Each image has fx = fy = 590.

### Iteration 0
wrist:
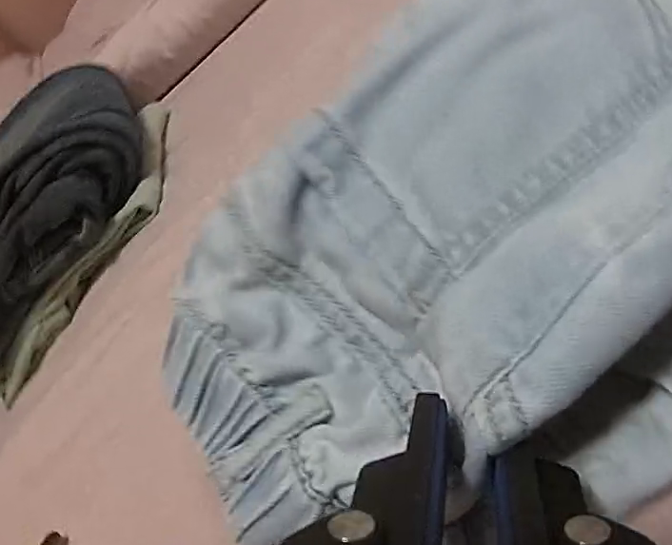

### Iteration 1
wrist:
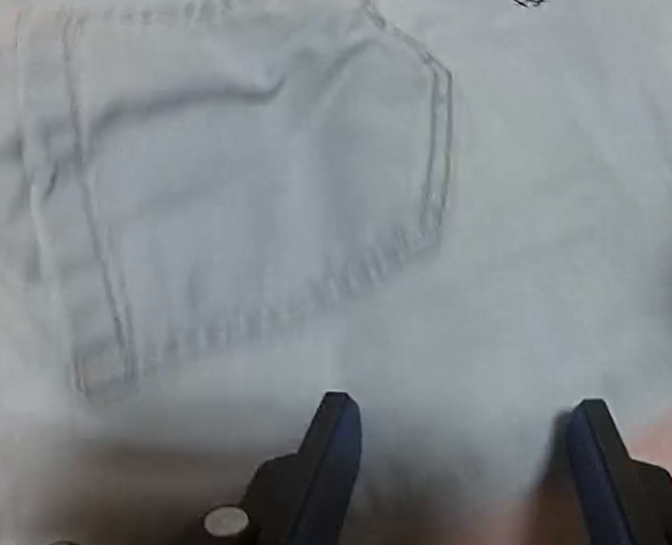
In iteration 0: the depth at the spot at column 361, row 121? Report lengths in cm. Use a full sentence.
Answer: Looking through the camera, the spot at column 361, row 121 is about 18.4 cm away.
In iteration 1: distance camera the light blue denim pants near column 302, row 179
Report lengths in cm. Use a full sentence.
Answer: The picture puts the light blue denim pants near column 302, row 179 at a depth of 13.7 cm.
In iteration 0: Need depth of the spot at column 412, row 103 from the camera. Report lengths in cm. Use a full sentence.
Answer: The z-distance from the camera to the spot at column 412, row 103 is 18.2 cm.
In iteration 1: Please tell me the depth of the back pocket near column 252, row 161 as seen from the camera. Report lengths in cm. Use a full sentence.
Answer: The z-distance from the camera to the back pocket near column 252, row 161 is 13.9 cm.
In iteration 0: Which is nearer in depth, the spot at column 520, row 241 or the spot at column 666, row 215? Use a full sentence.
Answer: The nearer to the camera, of the spot at column 520, row 241 and the spot at column 666, row 215, is the spot at column 666, row 215.
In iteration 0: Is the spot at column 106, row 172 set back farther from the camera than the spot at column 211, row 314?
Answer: yep
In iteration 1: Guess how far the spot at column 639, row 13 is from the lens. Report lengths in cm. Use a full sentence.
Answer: The distance from the camera to the spot at column 639, row 13 is 18.0 cm.
